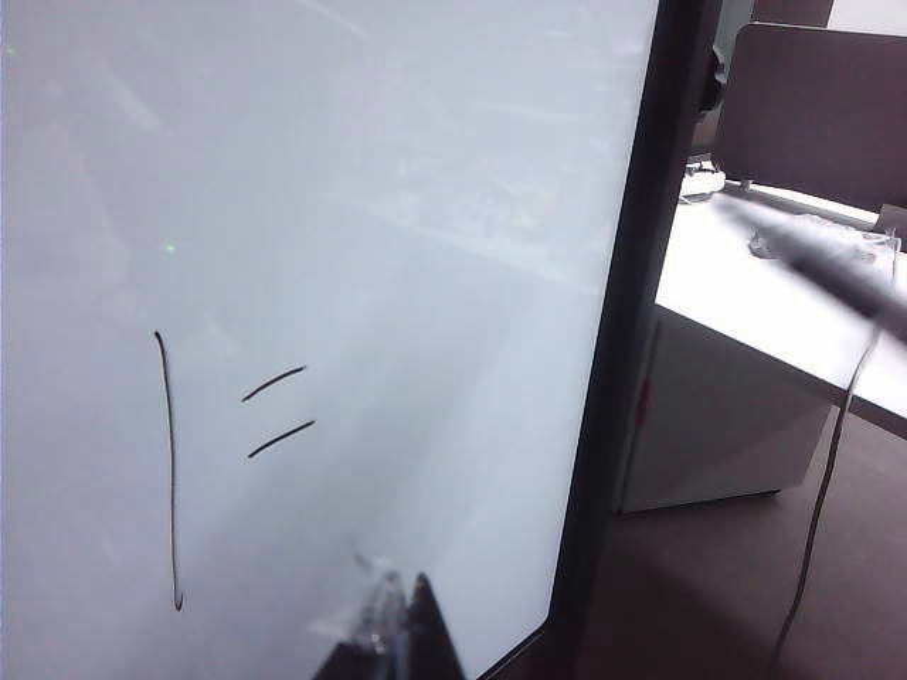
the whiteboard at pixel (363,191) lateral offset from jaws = left: 0.03 m
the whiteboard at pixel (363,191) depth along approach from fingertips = 0.18 m
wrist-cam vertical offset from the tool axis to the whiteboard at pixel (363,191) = up: 0.01 m
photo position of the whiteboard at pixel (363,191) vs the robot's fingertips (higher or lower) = higher
